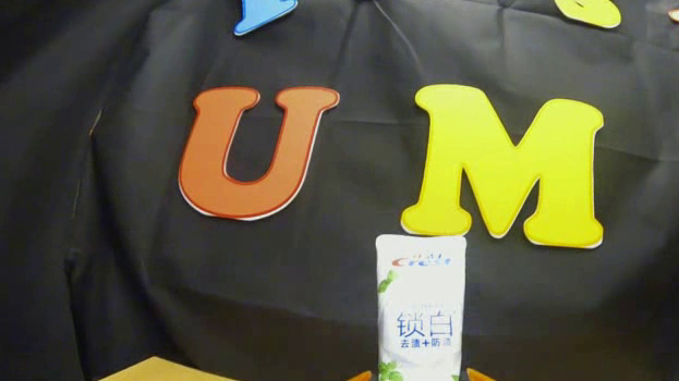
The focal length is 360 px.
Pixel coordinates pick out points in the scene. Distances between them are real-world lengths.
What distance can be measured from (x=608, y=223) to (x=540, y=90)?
0.313 m

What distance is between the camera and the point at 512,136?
0.547 metres

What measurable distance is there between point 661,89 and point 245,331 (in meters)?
1.052

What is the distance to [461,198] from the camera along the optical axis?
53.5 centimetres

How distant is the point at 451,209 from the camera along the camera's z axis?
1.751ft

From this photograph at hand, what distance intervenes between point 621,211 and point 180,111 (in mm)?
862

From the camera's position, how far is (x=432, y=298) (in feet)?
0.403

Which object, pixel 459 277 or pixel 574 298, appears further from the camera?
pixel 574 298

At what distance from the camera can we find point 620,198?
476 mm

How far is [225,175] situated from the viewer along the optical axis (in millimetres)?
592

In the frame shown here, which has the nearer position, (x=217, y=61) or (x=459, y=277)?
(x=459, y=277)

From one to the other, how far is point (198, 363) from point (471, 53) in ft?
2.740

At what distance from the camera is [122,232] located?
574mm

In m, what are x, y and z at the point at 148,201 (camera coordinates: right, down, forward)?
(-0.363, 0.012, 0.587)

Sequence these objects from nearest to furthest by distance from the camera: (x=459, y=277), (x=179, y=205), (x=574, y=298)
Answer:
(x=459, y=277) → (x=574, y=298) → (x=179, y=205)

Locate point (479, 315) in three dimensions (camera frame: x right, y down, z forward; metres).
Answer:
(0.215, 0.224, 0.485)

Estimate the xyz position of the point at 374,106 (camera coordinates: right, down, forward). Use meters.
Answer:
(0.055, -0.169, 0.595)

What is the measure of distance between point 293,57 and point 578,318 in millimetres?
763

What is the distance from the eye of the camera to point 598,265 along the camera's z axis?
45.7 cm

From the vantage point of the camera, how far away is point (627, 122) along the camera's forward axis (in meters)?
0.524

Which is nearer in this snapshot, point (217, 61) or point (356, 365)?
point (356, 365)

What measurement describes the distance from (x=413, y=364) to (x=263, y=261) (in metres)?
0.465

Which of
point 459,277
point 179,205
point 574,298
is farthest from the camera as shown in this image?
point 179,205
